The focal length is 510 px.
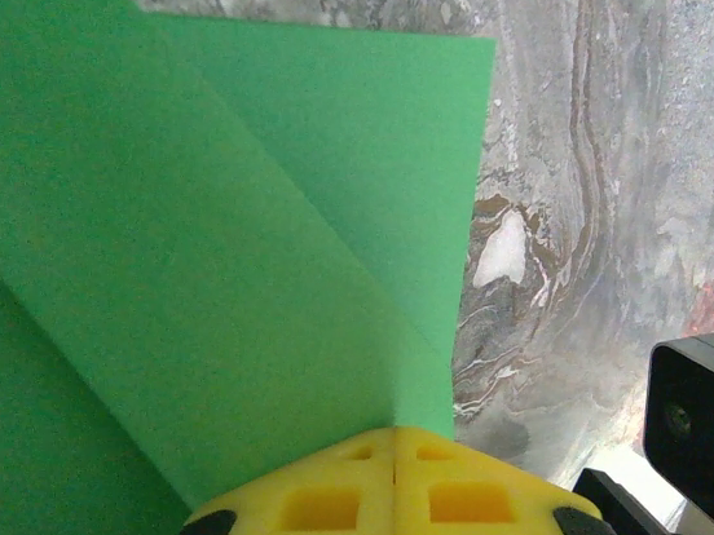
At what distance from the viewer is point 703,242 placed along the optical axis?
0.243 metres

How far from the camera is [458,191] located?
89 mm

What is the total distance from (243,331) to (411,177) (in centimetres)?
3.5

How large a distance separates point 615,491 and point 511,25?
15.1 cm

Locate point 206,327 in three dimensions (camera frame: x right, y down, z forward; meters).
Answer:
(-0.018, 0.007, 0.061)

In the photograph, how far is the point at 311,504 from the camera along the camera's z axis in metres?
0.071

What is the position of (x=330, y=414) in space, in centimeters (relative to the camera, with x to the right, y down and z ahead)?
(-0.4, 2.3, 7.8)

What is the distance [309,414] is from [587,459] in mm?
191

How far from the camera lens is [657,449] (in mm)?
150

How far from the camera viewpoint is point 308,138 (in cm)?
6.5

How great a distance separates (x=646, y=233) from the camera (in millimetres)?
177

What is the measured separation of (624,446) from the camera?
0.261 m

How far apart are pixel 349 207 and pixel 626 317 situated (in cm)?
16.2

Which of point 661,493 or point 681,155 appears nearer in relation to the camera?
point 681,155

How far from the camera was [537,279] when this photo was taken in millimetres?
128

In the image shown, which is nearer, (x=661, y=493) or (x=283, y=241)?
(x=283, y=241)

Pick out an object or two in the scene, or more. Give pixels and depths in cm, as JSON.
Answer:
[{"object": "green sheet", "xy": [221, 213], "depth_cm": 5.8}]

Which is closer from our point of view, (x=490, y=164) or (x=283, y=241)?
(x=283, y=241)
